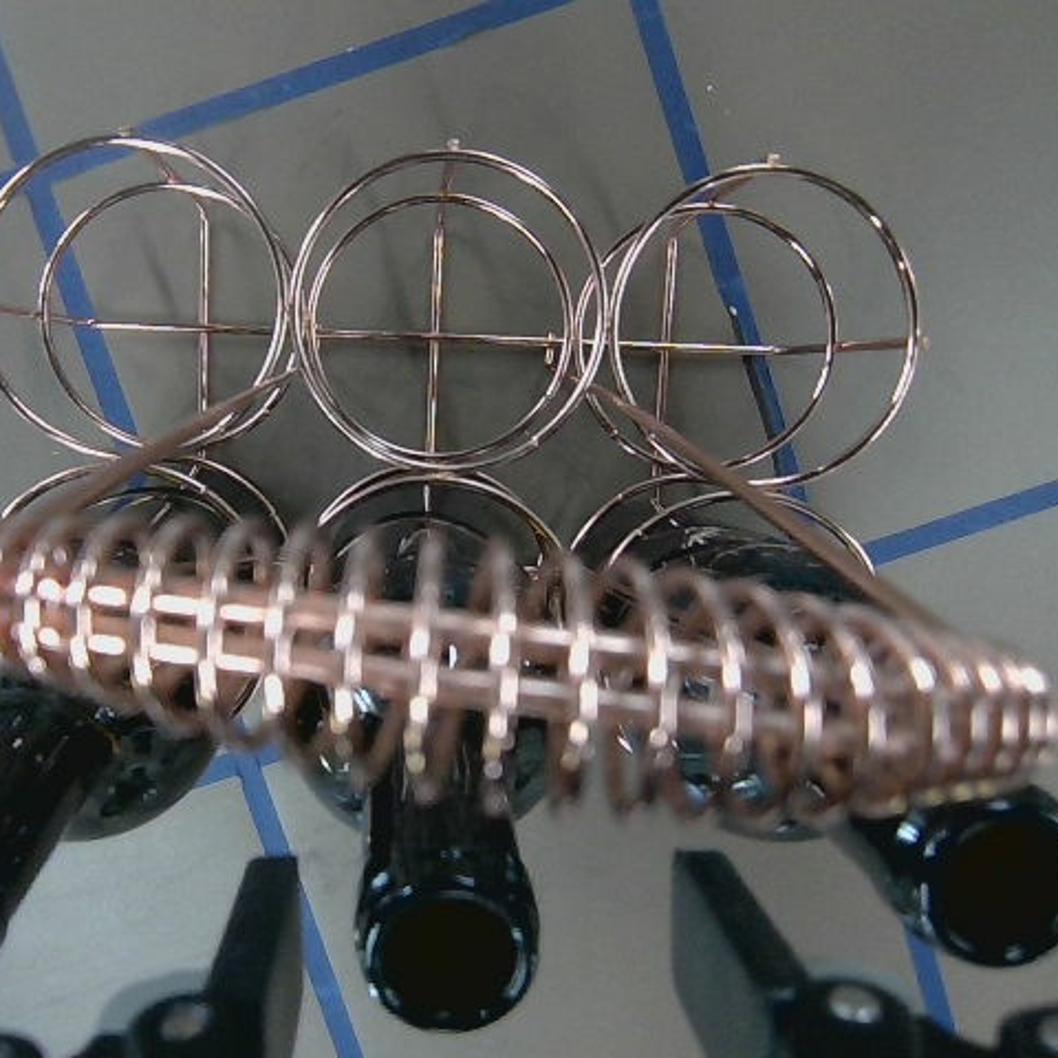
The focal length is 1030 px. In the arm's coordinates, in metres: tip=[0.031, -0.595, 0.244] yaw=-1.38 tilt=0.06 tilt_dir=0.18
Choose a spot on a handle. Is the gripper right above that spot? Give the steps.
Handle: pixel (492, 662)
Spot straight below the gripper: (483, 898)
Error right in the image ≈ -0.004 m
Error up in the image ≈ 0.053 m
Image right, in the arm's axes = (cos(yaw), sin(yaw)) = (cos(-1.38), sin(-1.38)) = (0.190, -0.982)
Image up, in the arm's axes = (-sin(yaw), cos(yaw)) = (0.982, 0.190)
Move = error right · image right + error up · image up = -0.004 · (0.190, -0.982) + 0.053 · (0.982, 0.190) = (0.051, 0.014) m
New position = tip + move = (0.031, -0.595) + (0.051, 0.014) = (0.082, -0.581) m
Distance to move = √(0.051² + 0.014²) = 0.053 m
Lined up (within 0.02 m)? 0.053 ≥ 0.02, so no
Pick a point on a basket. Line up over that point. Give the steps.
Basket: pixel (437, 336)
Spot straight below the gripper: (483, 898)
Error right in the image ≈ 0.000 m
Error up in the image ≈ 0.118 m
Image right, in the arm's axes = (cos(yaw), sin(yaw)) = (cos(-1.38), sin(-1.38)) = (0.190, -0.982)
Image up, in the arm's axes = (-sin(yaw), cos(yaw)) = (0.982, 0.190)
Move = error right · image right + error up · image up = 0.000 · (0.190, -0.982) + 0.118 · (0.982, 0.190) = (0.116, 0.022) m
New position = tip + move = (0.031, -0.595) + (0.116, 0.022) = (0.147, -0.573) m
Distance to move = √(0.116² + 0.022²) = 0.118 m
Already lined up (within 0.02 m)? 0.118 ≥ 0.02, so no
